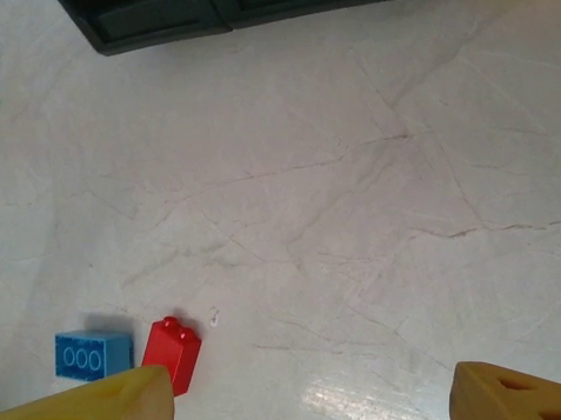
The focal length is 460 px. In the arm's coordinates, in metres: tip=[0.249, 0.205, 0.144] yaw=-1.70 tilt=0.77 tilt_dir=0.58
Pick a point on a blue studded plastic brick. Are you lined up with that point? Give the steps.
Blue studded plastic brick: at (87, 355)
Where the gripper would land if lowered straight down: (468, 319)
Offset right in the image ≈ -0.258 m
Offset up in the image ≈ -0.039 m
Image right, in the arm's axes = (cos(yaw), sin(yaw)) = (cos(-1.70), sin(-1.70)) = (-0.129, -0.992)
Image up, in the arm's axes = (-sin(yaw), cos(yaw)) = (0.992, -0.129)
Move = offset right × image right + offset up × image up = -0.258 × (-0.129, -0.992) + (-0.039) × (0.992, -0.129) = (-0.005, 0.261) m
Goal = tip + move = (0.249, 0.205) + (-0.005, 0.261) = (0.244, 0.466) m
Distance to move = √((-0.005)² + 0.261²) = 0.261 m
Lined up (within 0.02 m)? 0.261 ≥ 0.02, so no
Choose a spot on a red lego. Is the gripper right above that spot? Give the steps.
Red lego: at (173, 346)
Where the gripper would land if lowered straight down: (468, 319)
Offset right in the image ≈ -0.175 m
Offset up in the image ≈ -0.026 m
Image right, in the arm's axes = (cos(yaw), sin(yaw)) = (cos(-1.70), sin(-1.70)) = (-0.129, -0.992)
Image up, in the arm's axes = (-sin(yaw), cos(yaw)) = (0.992, -0.129)
Move = offset right × image right + offset up × image up = -0.175 × (-0.129, -0.992) + (-0.026) × (0.992, -0.129) = (-0.003, 0.177) m
Goal = tip + move = (0.249, 0.205) + (-0.003, 0.177) = (0.246, 0.382) m
Distance to move = √((-0.003)² + 0.177²) = 0.177 m
Lined up (within 0.02 m)? 0.177 ≥ 0.02, so no
